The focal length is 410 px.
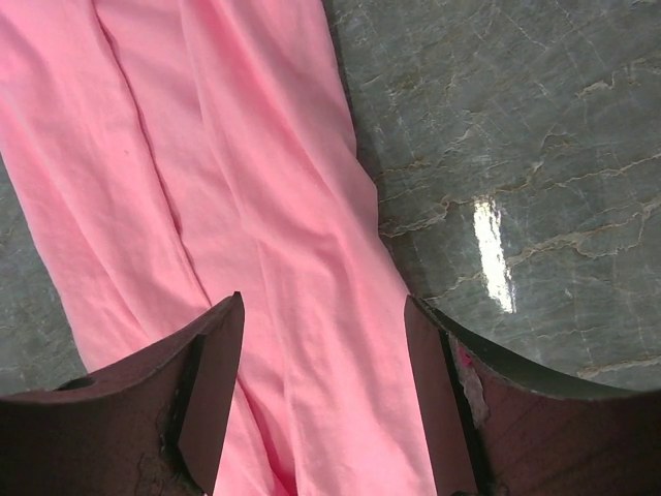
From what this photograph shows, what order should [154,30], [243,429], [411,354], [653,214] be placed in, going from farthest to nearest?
[243,429] > [154,30] > [653,214] > [411,354]

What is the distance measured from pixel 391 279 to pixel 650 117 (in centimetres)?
14.2

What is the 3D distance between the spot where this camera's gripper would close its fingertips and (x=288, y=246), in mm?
80

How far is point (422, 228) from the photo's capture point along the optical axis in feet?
0.718

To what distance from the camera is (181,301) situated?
0.828ft

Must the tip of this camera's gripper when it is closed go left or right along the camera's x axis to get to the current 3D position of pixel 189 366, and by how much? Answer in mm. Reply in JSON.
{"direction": "left", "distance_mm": 30}

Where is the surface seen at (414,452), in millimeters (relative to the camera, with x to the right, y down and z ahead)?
(49, 115, 228)

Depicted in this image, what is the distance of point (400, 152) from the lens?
0.707 feet

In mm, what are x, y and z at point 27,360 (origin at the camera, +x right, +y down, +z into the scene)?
(-229, 84, 303)

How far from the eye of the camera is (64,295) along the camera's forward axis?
0.864 feet

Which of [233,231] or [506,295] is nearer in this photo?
[506,295]

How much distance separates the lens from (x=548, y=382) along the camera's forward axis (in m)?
0.072

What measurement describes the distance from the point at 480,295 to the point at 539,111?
0.097 metres

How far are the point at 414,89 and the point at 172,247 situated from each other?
16.9cm

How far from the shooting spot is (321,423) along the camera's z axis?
0.760 feet

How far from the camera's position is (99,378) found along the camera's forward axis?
0.077 metres

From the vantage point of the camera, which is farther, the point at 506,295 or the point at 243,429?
the point at 243,429

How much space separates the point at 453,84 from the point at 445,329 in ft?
0.479

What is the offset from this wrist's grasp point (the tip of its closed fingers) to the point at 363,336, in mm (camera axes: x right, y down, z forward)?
(21, 28, 78)

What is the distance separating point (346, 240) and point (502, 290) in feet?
0.286

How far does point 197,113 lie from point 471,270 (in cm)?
17.7

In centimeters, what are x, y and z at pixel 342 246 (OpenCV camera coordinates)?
(0.7, -0.1, 21.9)

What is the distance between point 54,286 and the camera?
0.938 feet

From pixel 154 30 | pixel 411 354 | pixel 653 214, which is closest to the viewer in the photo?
pixel 411 354

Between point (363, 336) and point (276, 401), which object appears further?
point (276, 401)

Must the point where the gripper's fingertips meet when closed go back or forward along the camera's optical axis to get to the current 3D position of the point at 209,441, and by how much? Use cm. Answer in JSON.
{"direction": "back", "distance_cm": 4.3}

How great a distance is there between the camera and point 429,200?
0.216 meters
